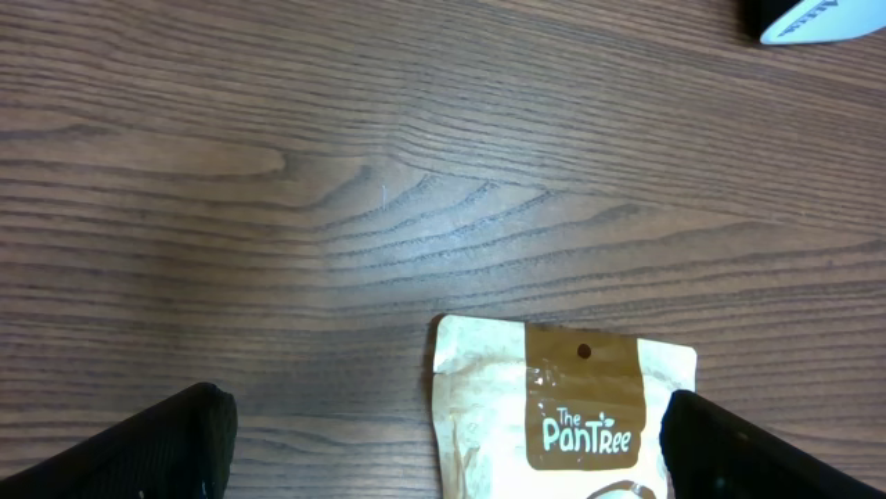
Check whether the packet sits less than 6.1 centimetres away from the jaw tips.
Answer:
no
